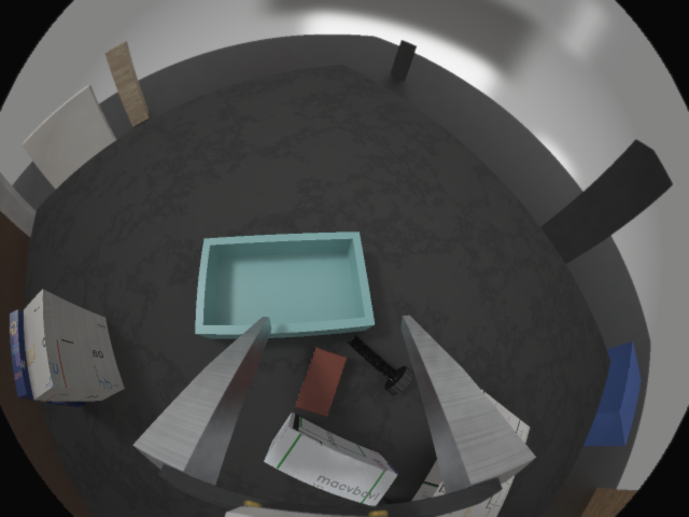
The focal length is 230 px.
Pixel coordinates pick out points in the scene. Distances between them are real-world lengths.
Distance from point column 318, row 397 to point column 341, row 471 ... 7 cm
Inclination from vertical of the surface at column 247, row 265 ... 90 deg
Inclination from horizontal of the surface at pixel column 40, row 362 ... 0 deg
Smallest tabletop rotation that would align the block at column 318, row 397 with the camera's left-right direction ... 72 deg
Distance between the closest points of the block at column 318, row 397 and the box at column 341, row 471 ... 1 cm
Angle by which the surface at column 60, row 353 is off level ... 90 deg
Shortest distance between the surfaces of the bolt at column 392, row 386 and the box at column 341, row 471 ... 6 cm
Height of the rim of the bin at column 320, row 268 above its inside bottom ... 3 cm
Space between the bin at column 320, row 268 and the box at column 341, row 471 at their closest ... 7 cm
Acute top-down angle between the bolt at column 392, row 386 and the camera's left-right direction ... 43 deg
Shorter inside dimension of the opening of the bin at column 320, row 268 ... 7 cm
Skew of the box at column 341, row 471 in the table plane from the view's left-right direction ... 30 deg
